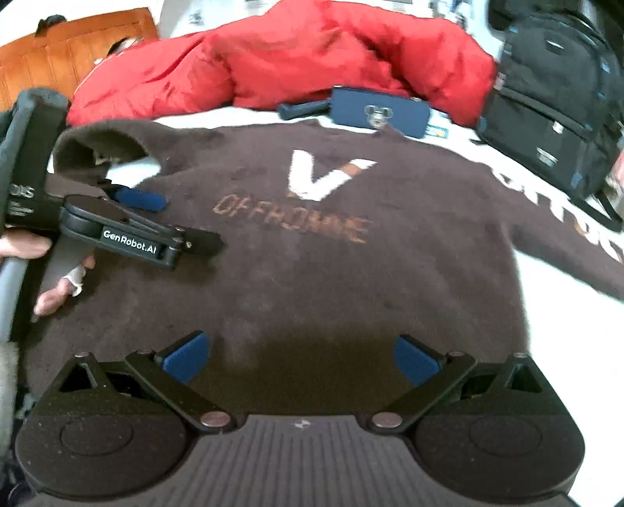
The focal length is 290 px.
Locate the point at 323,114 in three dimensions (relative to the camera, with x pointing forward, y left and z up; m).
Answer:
(0.566, -0.045, 0.332)

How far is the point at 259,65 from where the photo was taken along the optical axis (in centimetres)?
50.0

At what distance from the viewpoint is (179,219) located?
25.9 cm

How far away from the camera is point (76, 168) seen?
15.23 inches

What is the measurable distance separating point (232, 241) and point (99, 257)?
13.1 centimetres

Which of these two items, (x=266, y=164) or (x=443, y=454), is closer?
(x=443, y=454)

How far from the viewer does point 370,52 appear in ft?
1.609

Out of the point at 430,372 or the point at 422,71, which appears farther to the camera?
the point at 422,71

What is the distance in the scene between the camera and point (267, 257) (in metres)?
0.221

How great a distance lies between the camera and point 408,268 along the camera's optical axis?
20.8 centimetres

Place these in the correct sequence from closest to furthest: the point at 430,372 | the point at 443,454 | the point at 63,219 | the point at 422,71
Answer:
the point at 443,454, the point at 430,372, the point at 63,219, the point at 422,71

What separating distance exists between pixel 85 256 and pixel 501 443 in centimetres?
23.7

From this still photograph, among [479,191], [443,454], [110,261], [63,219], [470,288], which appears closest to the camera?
[443,454]

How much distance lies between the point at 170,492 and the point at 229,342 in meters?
0.138

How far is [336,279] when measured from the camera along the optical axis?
203mm

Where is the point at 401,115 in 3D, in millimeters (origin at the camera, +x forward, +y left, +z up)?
(470, -184, 287)

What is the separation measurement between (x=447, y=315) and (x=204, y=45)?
71.6cm

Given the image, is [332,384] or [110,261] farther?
[110,261]

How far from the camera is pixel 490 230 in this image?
0.763ft

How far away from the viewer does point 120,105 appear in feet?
2.047

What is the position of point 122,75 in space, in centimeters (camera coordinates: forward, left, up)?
(62.6, 56.3, 60.4)

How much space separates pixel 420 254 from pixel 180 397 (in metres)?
0.203

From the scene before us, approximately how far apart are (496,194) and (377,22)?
45.2 centimetres
